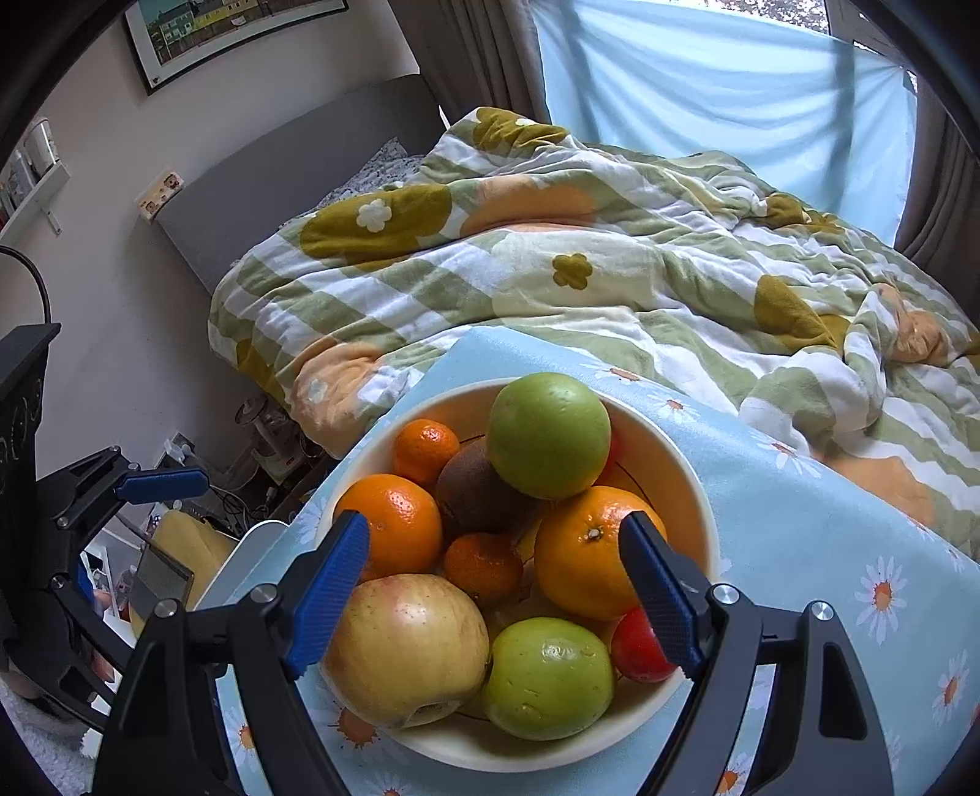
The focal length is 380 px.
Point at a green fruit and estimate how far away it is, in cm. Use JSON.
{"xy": [549, 424], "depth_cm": 13.9}
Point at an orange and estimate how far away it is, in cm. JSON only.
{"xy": [580, 570], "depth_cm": 13.2}
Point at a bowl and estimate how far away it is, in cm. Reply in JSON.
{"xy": [655, 471], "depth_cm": 17.3}
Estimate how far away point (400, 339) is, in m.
0.620
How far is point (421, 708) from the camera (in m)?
0.107
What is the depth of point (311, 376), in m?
0.618
